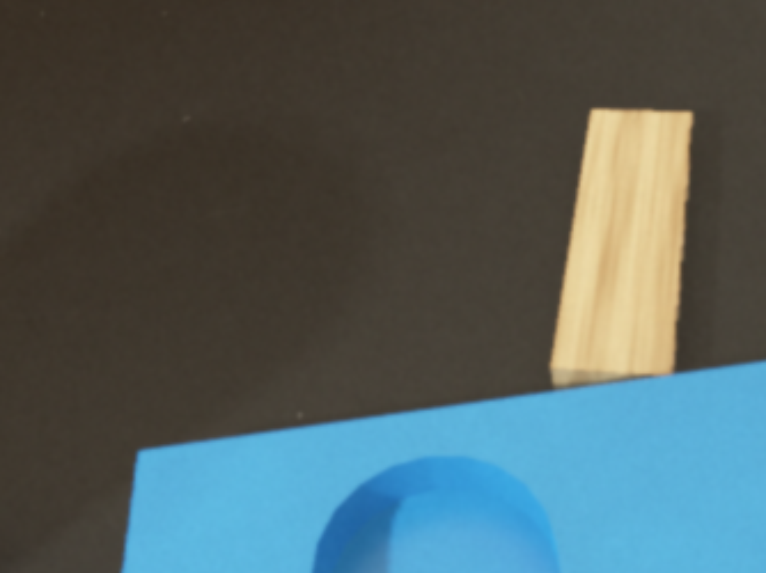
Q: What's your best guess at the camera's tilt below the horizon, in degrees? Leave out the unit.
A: 49
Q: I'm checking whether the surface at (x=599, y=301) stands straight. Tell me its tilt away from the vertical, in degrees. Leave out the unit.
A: 90
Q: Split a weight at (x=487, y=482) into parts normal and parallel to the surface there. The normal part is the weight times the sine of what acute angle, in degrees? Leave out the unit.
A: 1
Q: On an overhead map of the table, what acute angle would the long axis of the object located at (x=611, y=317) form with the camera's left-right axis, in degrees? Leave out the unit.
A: 77
